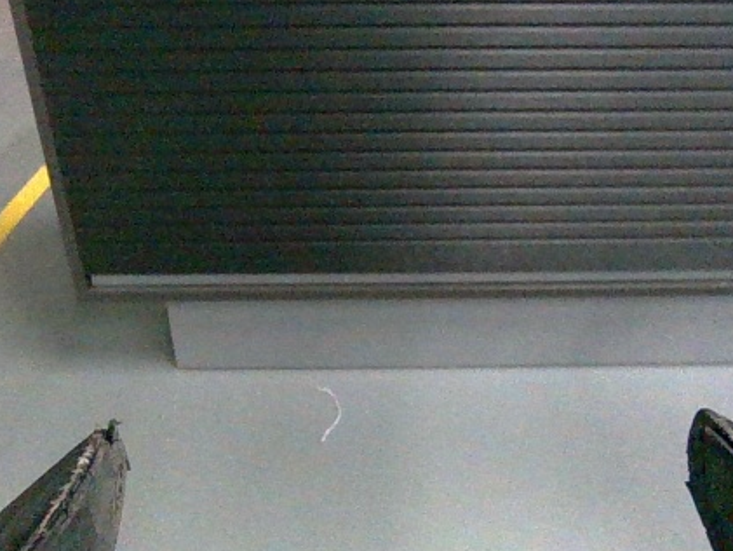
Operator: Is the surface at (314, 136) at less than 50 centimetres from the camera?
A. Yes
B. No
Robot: B
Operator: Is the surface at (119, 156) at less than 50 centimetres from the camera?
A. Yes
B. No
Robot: B
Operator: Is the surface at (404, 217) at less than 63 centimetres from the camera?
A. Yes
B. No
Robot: B
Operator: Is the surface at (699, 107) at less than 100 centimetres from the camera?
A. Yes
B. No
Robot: A
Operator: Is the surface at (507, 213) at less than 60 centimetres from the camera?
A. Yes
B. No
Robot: B
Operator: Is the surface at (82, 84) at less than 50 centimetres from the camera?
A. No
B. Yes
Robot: A
